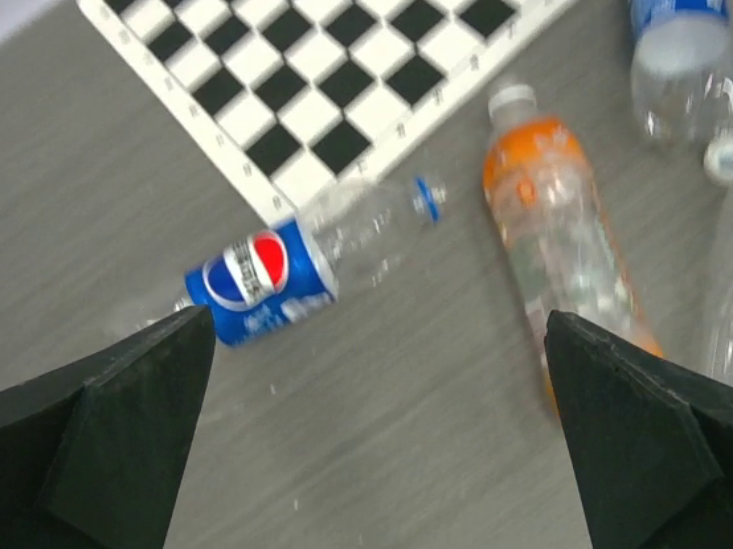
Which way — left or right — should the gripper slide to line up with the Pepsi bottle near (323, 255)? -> left
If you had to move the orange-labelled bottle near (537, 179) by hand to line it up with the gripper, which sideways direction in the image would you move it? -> left
